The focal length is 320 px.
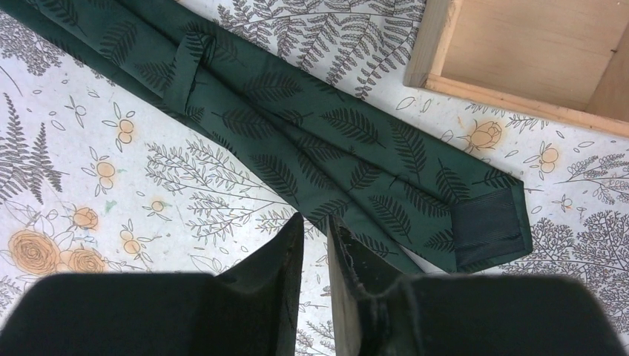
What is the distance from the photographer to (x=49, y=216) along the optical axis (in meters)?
0.24

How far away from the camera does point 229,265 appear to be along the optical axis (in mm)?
241

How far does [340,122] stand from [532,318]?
0.18 meters

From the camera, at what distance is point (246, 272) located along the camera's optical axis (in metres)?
0.08

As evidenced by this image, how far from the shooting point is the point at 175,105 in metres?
0.20

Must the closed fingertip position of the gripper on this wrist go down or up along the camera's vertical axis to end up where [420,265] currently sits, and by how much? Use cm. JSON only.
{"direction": "down", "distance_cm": 4.2}

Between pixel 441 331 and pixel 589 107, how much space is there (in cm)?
22.6

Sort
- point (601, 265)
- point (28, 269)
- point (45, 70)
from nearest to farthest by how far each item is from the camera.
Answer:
point (45, 70) → point (601, 265) → point (28, 269)

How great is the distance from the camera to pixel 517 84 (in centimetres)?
19.0

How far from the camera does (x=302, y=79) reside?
0.19 m

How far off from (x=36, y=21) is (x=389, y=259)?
270mm

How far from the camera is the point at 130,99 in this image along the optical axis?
20.8 centimetres

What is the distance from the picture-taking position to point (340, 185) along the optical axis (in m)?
0.21

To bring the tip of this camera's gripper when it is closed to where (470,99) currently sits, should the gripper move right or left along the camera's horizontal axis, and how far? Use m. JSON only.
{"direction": "right", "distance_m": 0.074}

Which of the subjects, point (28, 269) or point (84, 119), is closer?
point (84, 119)

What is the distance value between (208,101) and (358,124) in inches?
3.64

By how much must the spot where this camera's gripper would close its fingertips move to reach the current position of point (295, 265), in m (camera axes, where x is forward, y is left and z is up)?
(-0.040, 0.007, -0.010)

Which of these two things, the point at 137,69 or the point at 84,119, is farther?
the point at 84,119

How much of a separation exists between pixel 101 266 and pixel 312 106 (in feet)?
0.67

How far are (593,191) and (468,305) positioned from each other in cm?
24.4

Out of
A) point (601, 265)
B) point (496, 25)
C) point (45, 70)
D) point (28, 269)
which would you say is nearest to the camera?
point (496, 25)

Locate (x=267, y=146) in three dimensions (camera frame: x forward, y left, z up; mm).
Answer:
(201, 31, 22)

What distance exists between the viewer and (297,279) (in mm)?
119

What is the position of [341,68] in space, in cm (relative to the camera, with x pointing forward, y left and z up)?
(19.6, -1.5, 6.9)

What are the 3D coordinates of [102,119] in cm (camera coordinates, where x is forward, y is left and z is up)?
(21.3, 14.4, 4.2)

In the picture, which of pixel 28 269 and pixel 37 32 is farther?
pixel 28 269

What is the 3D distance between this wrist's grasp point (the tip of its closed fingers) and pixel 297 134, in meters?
0.07
